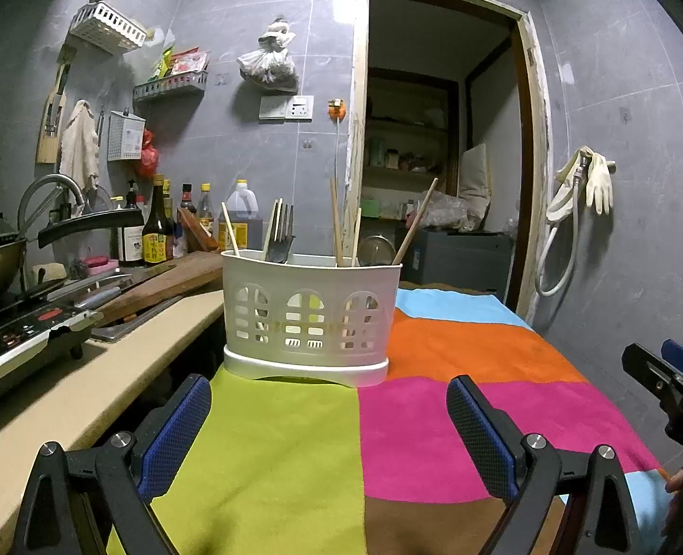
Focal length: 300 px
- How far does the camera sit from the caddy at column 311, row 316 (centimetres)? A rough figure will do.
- Roughly 28 cm from the viewpoint.
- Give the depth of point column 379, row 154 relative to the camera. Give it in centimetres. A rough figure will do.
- It's 208 cm away.
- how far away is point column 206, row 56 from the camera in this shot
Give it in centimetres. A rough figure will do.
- It's 74 cm away.
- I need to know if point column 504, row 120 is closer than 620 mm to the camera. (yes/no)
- No.
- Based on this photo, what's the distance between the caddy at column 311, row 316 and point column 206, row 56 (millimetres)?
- My estimate is 1041 mm.
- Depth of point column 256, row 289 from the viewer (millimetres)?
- It's 274 mm away.
